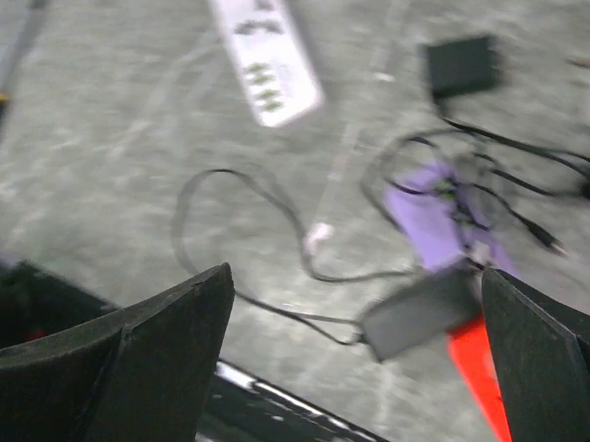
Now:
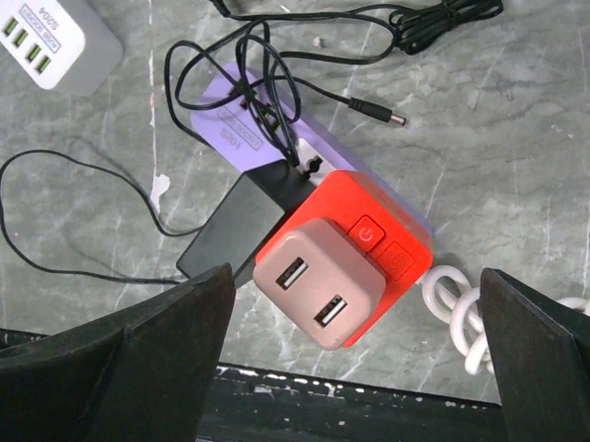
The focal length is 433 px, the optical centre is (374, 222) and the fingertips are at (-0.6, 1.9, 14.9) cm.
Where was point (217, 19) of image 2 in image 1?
[425, 114]
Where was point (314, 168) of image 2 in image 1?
[481, 268]
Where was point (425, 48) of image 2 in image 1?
out of view
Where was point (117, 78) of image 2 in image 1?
[317, 132]
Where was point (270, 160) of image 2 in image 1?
[447, 251]
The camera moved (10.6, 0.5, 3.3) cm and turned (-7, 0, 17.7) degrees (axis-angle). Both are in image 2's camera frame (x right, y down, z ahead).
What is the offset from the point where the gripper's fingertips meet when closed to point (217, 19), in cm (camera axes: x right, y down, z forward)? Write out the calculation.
Match in image 1: (425, 114)
Lens distortion: small
Without the rotation = (425, 114) rotated by (7, 0, -17.7) degrees = (382, 46)
Parallax in x = 382 - 217 = 165 px
Pixels from centre = 382 - 374 = 8 px
Depth = (focal length * move right - pixels from centre * move ahead) / parallax = (433 * 10.6 - 8 * 3.3) / 165 = (4589.8 - 26.4) / 165 = 4563.4 / 165 = 27.7 cm
Right of the camera ~ -10.1 cm
Down from the camera ~ -13.1 cm
Offset = (right, down, depth) - fingertips = (-10.1, -13.1, 27.7) - (-0.6, 1.9, 14.9) = (-9.5, -15.0, 12.8) cm
Between the fingers? no
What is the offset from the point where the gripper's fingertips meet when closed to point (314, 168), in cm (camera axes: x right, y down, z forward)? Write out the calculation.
Match in image 1: (481, 268)
Lens distortion: small
Without the rotation = (481, 268) rotated by (7, 0, -17.7) degrees = (482, 181)
Parallax in x = 482 - 314 = 168 px
Pixels from centre = 482 - 374 = 108 px
Depth = (focal length * move right - pixels from centre * move ahead) / parallax = (433 * 10.6 - 108 * 3.3) / 168 = (4589.8 - 356.4) / 168 = 4233.4 / 168 = 25.2 cm
Right of the camera = (x - centre x) * depth / focal length = (314 - 374) * 25.2 / 433 = -3.5 cm
Down from the camera = (y - centre y) * depth / focal length = (168 - 222) * 25.2 / 433 = -3.1 cm
Offset = (right, down, depth) - fingertips = (-3.5, -3.1, 25.2) - (-0.6, 1.9, 14.9) = (-2.9, -5.0, 10.3) cm
Between the fingers? no
